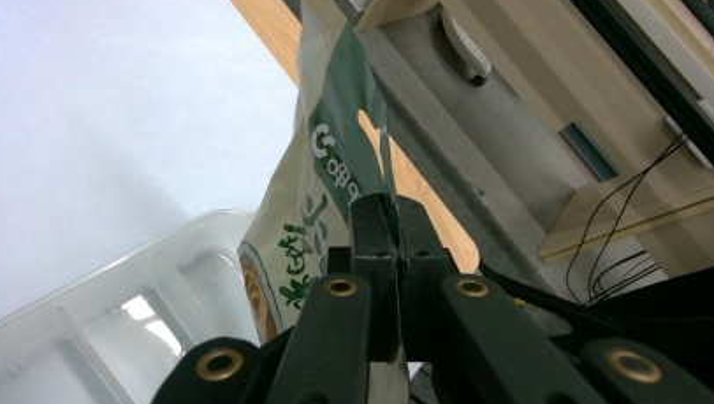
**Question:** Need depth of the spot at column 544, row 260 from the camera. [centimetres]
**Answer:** 145.2 cm.

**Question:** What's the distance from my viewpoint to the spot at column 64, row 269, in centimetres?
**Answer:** 22.8 cm from the camera.

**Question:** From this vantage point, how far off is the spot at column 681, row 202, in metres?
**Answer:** Close to 1.091 m.

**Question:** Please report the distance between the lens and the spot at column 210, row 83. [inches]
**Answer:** Roughly 13.3 in from the viewpoint.

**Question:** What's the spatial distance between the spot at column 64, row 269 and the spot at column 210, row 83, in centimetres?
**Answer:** The distance is about 19.0 cm.

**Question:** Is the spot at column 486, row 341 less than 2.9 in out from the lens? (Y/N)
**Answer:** Y

